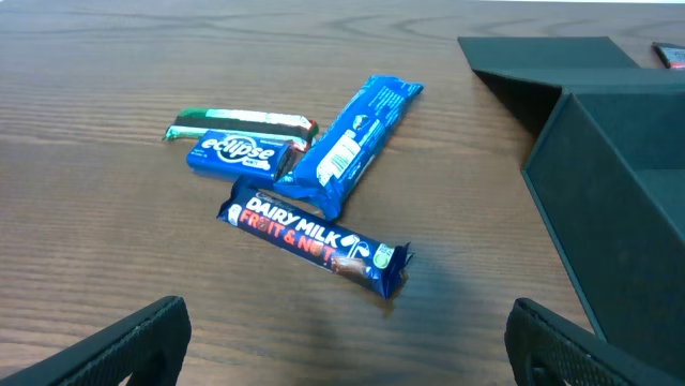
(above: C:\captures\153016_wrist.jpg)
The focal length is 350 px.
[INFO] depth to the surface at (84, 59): 42 centimeters
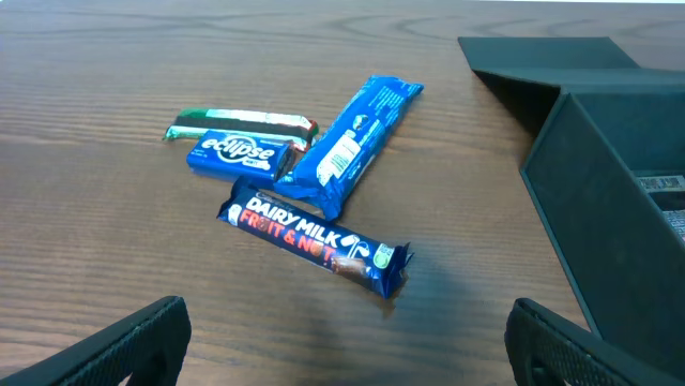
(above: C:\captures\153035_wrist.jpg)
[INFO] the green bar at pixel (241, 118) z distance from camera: 31 centimeters
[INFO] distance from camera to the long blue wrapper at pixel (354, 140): 26 centimeters
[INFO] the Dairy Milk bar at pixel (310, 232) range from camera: 24 centimeters
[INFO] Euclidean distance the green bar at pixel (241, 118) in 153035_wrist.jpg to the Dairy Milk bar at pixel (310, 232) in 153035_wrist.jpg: 14 centimeters
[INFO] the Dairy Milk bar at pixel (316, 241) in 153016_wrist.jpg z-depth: 24 centimeters
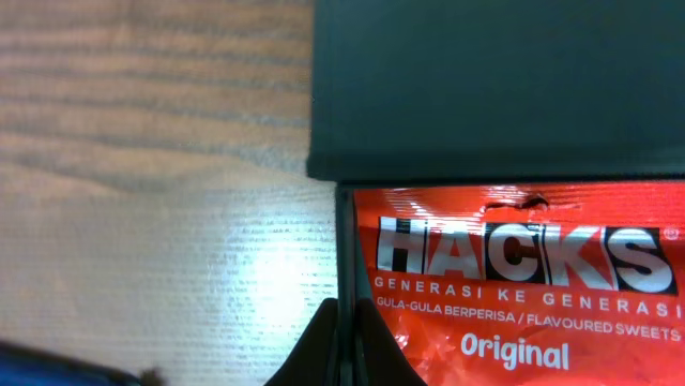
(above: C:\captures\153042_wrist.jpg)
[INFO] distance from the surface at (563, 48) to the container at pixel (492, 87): 3 centimeters
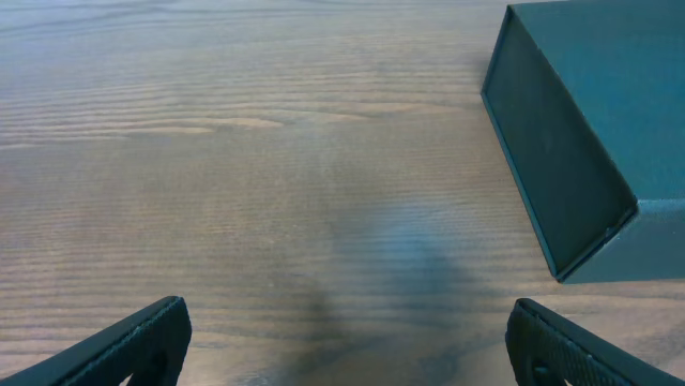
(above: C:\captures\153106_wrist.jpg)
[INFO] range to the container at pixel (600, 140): 17 centimeters
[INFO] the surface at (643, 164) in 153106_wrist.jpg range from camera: 16 centimeters
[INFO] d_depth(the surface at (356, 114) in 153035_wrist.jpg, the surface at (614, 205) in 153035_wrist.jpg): 8 centimeters
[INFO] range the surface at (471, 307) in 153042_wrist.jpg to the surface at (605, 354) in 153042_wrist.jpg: 4 centimeters
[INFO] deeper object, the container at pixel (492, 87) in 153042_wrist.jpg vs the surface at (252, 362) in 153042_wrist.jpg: the surface at (252, 362) in 153042_wrist.jpg
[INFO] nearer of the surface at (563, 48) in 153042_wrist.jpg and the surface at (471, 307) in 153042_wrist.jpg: the surface at (471, 307) in 153042_wrist.jpg
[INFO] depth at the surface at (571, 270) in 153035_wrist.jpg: 24 centimeters
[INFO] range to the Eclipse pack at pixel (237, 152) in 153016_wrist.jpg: 28 centimeters
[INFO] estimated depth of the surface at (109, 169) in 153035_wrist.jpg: 30 centimeters
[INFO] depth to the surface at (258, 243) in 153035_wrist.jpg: 25 centimeters
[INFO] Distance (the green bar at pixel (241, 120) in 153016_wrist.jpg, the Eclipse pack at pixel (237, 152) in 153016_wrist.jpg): 5 centimeters
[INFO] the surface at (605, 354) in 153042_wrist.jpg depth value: 10 centimeters
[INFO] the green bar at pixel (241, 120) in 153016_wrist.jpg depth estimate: 31 centimeters
